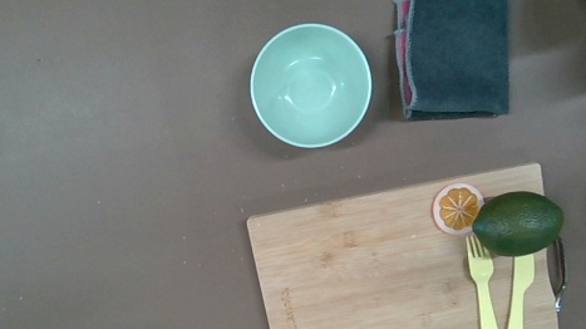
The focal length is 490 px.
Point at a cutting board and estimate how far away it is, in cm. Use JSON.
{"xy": [369, 294], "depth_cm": 55.8}
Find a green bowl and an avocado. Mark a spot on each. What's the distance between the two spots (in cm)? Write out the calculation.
Green bowl: at (310, 75), depth ≈ 51.8 cm
Avocado: at (517, 222), depth ≈ 48.1 cm
Difference in the image plane ≈ 25.7 cm
Depth difference = 51.8 - 48.1 = 3.7 cm
Distance = √(difference in the image plane² + depth difference²) = √(25.7² + 3.7²) = 26.0 cm
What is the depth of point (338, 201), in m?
0.542
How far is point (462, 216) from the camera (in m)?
0.534
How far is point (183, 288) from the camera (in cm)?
57.7
